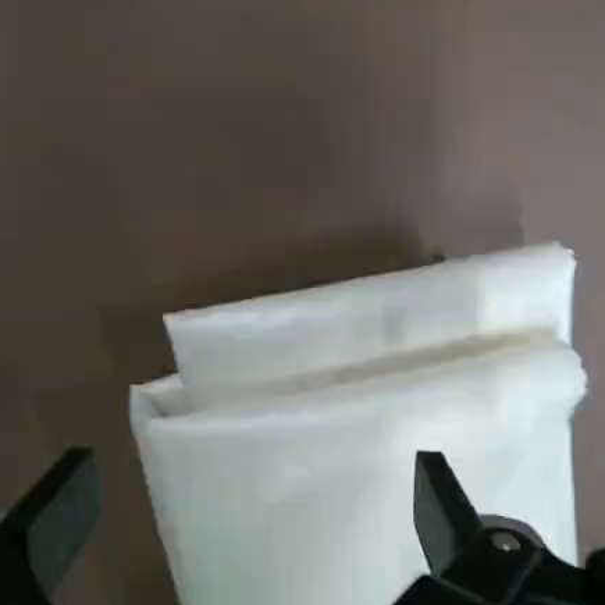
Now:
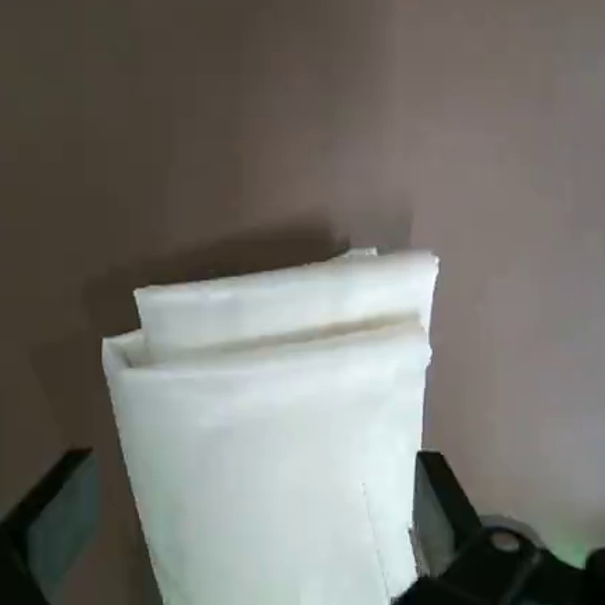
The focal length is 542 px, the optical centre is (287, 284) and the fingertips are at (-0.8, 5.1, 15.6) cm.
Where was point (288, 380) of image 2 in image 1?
[380, 426]
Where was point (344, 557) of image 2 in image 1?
out of view
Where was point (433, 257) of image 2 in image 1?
[564, 251]
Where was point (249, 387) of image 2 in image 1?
[328, 438]
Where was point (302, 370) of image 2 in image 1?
[400, 412]
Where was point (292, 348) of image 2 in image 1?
[384, 382]
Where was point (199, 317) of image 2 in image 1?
[254, 346]
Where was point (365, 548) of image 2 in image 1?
out of view
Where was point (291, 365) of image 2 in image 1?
[383, 404]
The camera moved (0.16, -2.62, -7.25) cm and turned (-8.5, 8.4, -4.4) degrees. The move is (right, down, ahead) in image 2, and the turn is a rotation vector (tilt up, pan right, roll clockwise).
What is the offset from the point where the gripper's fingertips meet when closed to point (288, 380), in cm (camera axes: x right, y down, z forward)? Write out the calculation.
Same point in image 1: (380, 426)
Lens distortion: small
Without the rotation = (380, 426) rotated by (8.5, -8.4, 4.4) degrees = (290, 345)
Parallax in y = 345 - 380 = -35 px
Pixels from centre = 345 - 284 = 61 px
Depth = (focal length · move down - pixels from centre · move ahead) / parallax = (542 · (-2.62) - 61 · (-7.25)) / (-35) = (-1420.04 - (-442.25)) / (-35) = -977.79 / (-35) = 27.9 cm
Right of the camera = (x - centre x) · depth / focal length = (288 - 287) · 27.9 / 542 = 0.1 cm
Down from the camera = (y - centre y) · depth / focal length = (380 - 284) · 27.9 / 542 = 4.9 cm
From the fingertips = (right, down, depth) - fingertips = (0.1, 4.9, 27.9) - (-0.8, 5.1, 15.6) = (0.9, -0.2, 12.3) cm
Between the fingers? no
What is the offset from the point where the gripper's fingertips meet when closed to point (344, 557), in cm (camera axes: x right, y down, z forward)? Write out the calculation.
Same point in image 1: out of view, so can't triangulate
Estimated depth ≈ 34.0 cm
Right of the camera ≈ 3.6 cm
Down from the camera ≈ 17.3 cm
From the fingertips = (right, down, depth) - fingertips = (3.6, 17.3, 34.0) - (-0.8, 5.1, 15.6) = (4.4, 12.2, 18.4) cm
Between the fingers? no
